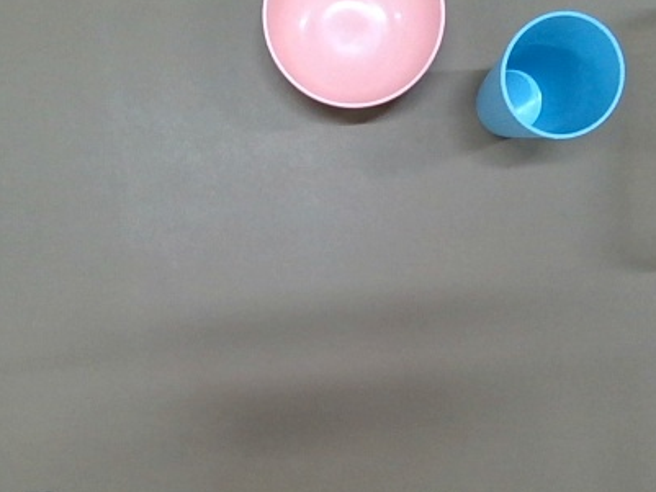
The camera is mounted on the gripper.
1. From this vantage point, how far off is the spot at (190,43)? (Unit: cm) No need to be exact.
Somewhere near 52 centimetres.
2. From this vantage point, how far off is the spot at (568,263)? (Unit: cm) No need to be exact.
Somewhere near 55 centimetres.
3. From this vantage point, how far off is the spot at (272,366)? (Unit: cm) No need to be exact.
Somewhere near 54 centimetres.
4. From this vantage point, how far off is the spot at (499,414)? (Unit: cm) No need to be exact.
Somewhere near 55 centimetres.
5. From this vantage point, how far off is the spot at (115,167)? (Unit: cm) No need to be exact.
Somewhere near 52 centimetres.
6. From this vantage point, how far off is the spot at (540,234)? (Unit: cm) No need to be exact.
Somewhere near 55 centimetres.
